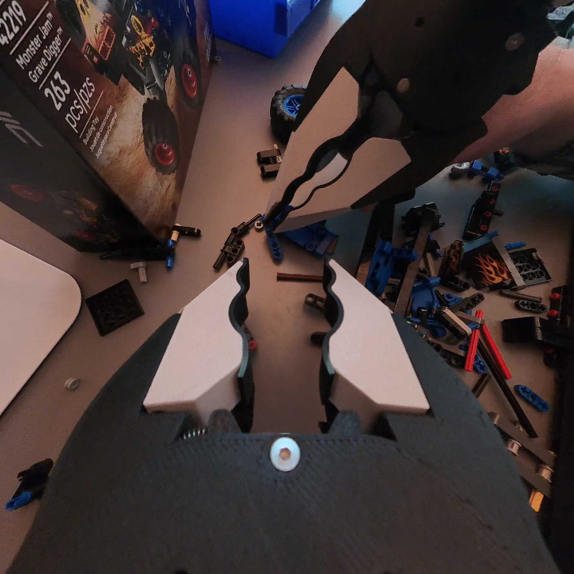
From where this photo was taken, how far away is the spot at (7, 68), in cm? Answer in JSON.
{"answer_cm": 7.8}
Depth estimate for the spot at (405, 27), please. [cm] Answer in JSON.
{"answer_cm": 11.2}
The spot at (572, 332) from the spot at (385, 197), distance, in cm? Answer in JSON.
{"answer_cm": 18.6}
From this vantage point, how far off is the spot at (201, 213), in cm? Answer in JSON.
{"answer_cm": 21.3}
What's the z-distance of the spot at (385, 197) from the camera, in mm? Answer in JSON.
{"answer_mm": 144}
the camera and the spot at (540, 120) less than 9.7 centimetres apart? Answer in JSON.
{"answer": false}
